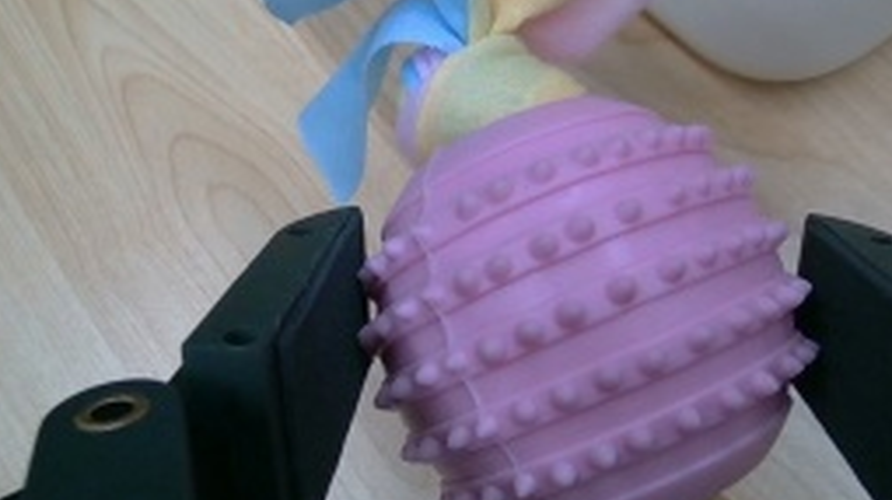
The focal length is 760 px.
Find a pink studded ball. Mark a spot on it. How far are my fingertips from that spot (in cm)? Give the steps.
Where the fingertips would meet: pixel (580, 285), depth ≈ 11.2 cm
Pink studded ball: pixel (589, 344), depth ≈ 7.9 cm
Forward = object depth - fingertip depth = 7.9 - 11.2 = -3.3 cm
Right of the fingertips ≈ -0.2 cm
Down from the fingertips ≈ 0.4 cm
Straight-line distance = √(forward² + right² + down²) = √((-3.3)² + (-0.2)² + 0.4²) = 3.3 cm
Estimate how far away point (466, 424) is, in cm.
8.1
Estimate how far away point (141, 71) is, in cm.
23.3
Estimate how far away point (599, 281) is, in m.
0.08
